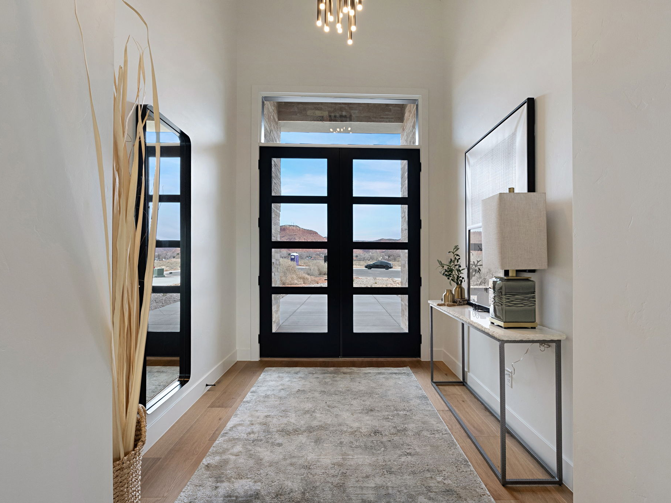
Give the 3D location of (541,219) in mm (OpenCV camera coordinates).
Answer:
(1040, -161, 1876)

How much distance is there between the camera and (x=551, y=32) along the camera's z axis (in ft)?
6.31

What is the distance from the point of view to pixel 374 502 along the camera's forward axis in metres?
1.61

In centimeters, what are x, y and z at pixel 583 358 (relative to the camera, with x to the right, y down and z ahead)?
(73, 31, 109)

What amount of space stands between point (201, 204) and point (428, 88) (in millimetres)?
2643

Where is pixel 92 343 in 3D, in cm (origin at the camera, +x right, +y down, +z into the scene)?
(-66, 25, 105)

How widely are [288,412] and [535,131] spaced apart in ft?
7.69

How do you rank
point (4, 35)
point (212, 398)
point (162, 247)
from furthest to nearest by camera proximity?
point (212, 398) → point (162, 247) → point (4, 35)

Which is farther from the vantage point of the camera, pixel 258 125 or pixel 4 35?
pixel 258 125

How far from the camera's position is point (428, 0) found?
4.00 meters

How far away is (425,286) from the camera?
12.9 ft

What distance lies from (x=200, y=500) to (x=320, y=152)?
3.18 meters

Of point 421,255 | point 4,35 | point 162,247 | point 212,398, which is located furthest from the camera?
point 421,255

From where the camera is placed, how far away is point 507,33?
2453mm

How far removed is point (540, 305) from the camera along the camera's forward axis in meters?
2.05

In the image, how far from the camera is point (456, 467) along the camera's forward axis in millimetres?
1875

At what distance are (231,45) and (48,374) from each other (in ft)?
12.4

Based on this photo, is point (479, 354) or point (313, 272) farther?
point (313, 272)

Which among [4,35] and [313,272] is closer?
[4,35]

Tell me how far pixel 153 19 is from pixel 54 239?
1.90 m

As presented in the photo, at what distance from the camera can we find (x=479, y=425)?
2.37 m

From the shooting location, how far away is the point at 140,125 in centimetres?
129

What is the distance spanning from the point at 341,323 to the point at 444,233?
4.69 feet
